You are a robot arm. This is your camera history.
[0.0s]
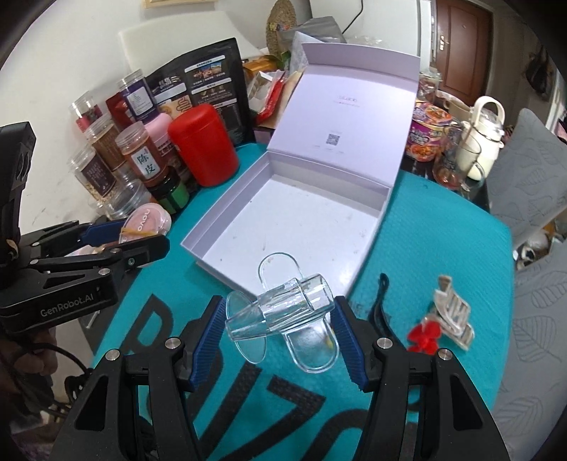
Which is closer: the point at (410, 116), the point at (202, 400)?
the point at (202, 400)
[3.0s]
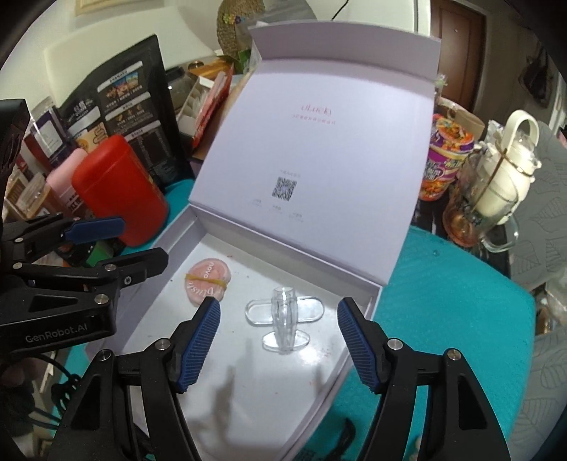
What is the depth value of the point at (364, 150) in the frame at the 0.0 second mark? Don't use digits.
twenty-nine centimetres
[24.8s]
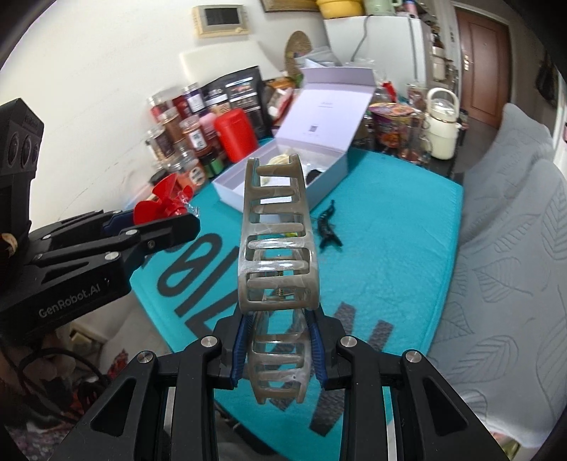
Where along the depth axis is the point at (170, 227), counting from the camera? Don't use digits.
twelve centimetres
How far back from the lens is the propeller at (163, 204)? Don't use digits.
thirteen centimetres
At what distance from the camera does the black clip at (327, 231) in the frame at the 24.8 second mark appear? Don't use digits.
thirty-six centimetres
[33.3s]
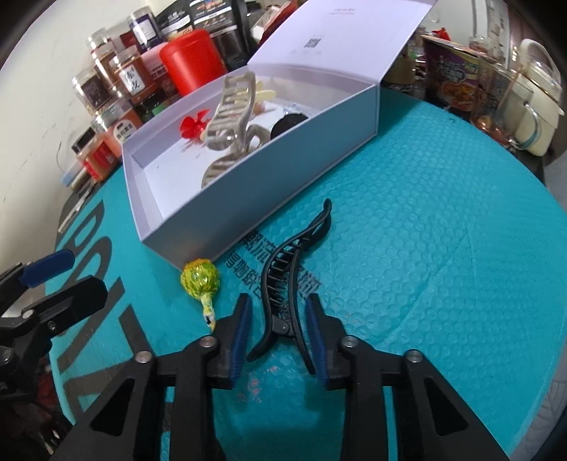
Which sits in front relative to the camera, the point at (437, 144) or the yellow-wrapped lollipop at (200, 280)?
the yellow-wrapped lollipop at (200, 280)
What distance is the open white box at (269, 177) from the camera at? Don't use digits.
fourteen centimetres
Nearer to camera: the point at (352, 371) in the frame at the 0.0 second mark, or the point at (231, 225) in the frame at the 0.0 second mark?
the point at (352, 371) in the frame at the 0.0 second mark
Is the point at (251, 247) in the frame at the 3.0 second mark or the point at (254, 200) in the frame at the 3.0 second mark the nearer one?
the point at (254, 200) in the frame at the 3.0 second mark
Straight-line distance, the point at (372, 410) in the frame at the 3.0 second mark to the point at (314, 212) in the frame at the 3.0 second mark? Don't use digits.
nineteen centimetres
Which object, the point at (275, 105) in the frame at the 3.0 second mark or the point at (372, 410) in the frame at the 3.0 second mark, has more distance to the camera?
the point at (275, 105) in the frame at the 3.0 second mark
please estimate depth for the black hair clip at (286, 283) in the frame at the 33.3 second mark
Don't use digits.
thirteen centimetres
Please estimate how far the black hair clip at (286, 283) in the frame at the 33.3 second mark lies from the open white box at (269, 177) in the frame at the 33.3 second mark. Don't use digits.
seven centimetres
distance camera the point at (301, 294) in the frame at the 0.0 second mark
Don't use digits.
eleven centimetres
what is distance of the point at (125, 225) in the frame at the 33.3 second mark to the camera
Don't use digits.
twenty-one centimetres
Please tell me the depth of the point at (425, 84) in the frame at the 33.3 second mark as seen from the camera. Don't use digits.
twenty-four centimetres
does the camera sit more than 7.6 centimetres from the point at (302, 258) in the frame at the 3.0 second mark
yes
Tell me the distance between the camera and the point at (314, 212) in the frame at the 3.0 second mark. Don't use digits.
eighteen centimetres
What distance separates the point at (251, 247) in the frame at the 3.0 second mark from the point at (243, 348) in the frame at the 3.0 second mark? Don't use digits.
eleven centimetres
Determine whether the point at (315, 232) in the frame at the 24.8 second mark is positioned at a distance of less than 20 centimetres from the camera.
no
